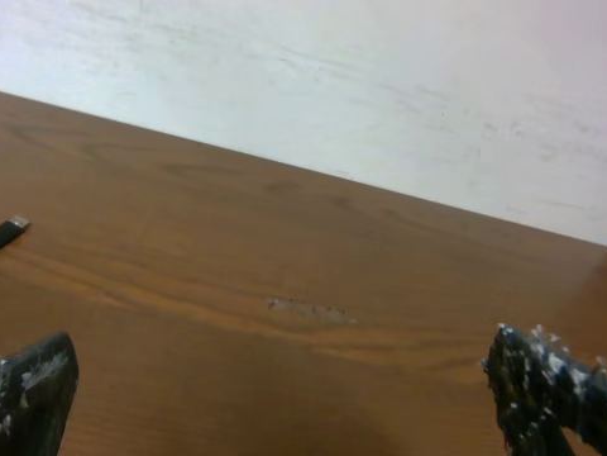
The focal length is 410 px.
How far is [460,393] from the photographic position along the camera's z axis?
324 mm

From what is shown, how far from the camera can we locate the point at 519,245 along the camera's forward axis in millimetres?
581

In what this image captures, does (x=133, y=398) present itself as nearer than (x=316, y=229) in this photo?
Yes

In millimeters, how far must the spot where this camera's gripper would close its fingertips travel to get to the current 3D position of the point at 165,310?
239

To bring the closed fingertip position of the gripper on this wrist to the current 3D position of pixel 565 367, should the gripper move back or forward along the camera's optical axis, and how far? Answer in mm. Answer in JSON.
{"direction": "back", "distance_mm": 18}

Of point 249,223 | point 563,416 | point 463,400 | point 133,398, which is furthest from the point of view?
point 249,223

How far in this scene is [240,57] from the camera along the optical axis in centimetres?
52.2

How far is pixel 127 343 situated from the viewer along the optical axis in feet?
0.904

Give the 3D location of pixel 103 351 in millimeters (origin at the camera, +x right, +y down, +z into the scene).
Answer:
(-135, 83, 266)

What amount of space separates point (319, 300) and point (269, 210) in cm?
14.6

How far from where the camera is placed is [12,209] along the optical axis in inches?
13.99

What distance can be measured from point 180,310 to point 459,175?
0.454m

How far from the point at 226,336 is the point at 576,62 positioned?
1.770 ft

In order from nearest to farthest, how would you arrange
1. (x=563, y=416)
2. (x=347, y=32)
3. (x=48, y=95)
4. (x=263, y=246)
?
(x=563, y=416), (x=263, y=246), (x=347, y=32), (x=48, y=95)

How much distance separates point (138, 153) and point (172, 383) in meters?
0.336

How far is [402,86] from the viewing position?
54.1 centimetres

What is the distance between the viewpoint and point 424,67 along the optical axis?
20.86 inches

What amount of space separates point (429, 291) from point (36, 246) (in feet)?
1.210

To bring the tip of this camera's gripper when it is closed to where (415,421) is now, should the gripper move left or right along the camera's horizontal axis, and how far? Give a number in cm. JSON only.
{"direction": "right", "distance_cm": 8.4}

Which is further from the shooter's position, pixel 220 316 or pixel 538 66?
pixel 538 66

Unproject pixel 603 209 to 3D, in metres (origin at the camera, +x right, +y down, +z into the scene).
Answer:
(0.444, -0.027, 0.637)

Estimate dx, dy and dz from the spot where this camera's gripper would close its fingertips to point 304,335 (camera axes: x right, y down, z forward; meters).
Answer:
(0.007, 0.051, 0.235)

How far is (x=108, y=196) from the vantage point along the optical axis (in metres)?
0.411

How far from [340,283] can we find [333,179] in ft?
0.754

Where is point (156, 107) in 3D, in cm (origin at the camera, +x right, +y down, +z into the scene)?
(-20.5, -16.7, 55.3)

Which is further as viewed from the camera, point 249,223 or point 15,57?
point 15,57

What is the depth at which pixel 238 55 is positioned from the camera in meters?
0.520
